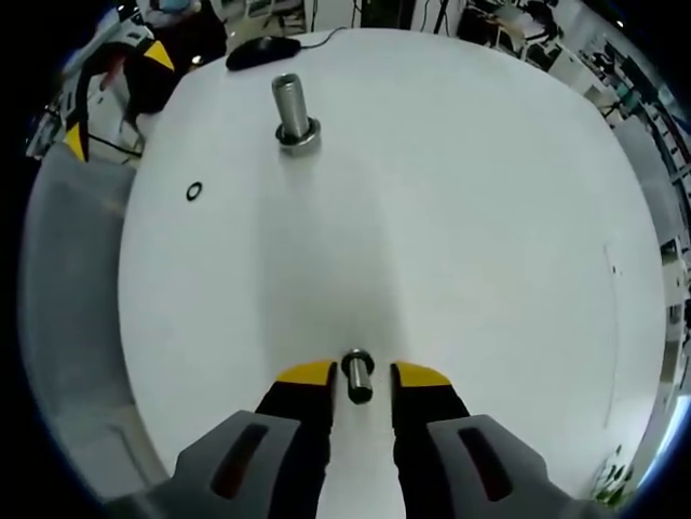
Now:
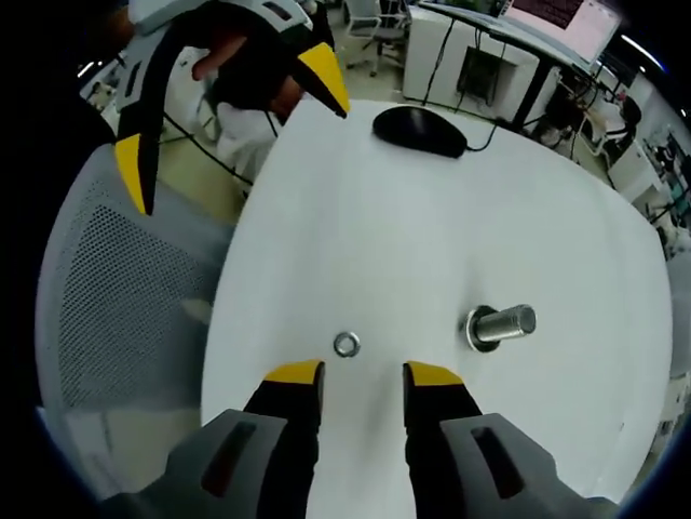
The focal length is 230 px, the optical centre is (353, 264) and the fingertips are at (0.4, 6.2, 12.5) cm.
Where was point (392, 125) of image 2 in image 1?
[242, 57]
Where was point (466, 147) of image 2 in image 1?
[301, 47]
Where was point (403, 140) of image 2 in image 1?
[249, 63]
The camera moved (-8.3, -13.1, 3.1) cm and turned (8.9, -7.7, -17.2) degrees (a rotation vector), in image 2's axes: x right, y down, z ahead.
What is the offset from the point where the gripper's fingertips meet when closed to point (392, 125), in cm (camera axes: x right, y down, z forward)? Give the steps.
In image 1: (242, 57)
Lens distortion: too large to triangulate
Depth by eye ≈ 21.6 cm
Right of the camera ≈ 4.2 cm
Down from the camera ≈ -15.2 cm
From the fingertips = (right, down, depth) - fingertips = (4.2, -15.2, 21.6) - (0.4, 6.2, 12.5) = (3.8, -21.4, 9.1) cm
Is that point where the fingertips would close? no
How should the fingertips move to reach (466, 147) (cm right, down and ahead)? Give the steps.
In image 1: (301, 47)
Lens distortion: too large to triangulate
Depth by eye ≈ 22.6 cm
Right of the camera ≈ 13.6 cm
Down from the camera ≈ -14.1 cm
From the fingertips = (right, down, depth) - fingertips = (13.6, -14.1, 22.6) - (0.4, 6.2, 12.5) = (13.2, -20.3, 10.1) cm
Is that point where the fingertips would close? no
